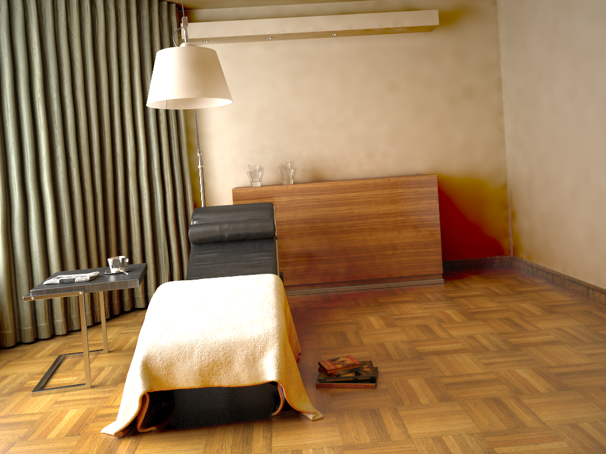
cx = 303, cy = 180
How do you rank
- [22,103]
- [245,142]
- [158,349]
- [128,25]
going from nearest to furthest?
[158,349] < [22,103] < [128,25] < [245,142]

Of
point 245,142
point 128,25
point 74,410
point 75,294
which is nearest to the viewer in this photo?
point 74,410

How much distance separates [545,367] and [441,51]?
3.02m

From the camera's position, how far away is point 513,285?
13.4 feet

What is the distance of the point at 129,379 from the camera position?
2.12 metres

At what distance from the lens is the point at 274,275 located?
2588 mm

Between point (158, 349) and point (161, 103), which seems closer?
point (158, 349)

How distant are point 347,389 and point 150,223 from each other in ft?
7.52

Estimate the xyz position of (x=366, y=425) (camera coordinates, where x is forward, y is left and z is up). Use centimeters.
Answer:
(206, -25, -97)

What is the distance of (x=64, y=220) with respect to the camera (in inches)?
141

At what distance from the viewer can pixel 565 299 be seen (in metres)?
3.60

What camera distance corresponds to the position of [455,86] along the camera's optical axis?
4.71 metres

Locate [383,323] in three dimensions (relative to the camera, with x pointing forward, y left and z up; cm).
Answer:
(335, -52, -92)

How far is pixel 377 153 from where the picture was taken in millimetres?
4689

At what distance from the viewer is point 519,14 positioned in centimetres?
432

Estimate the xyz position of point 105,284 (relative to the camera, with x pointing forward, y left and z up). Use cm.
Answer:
(266, 101, -53)

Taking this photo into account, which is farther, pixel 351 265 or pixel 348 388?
pixel 351 265

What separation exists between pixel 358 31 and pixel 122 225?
2525 mm

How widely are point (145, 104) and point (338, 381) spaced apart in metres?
2.72

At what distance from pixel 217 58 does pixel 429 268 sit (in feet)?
8.34

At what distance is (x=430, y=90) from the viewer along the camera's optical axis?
470 cm

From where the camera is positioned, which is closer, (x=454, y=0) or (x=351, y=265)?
(x=351, y=265)

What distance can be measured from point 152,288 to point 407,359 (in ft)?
7.29
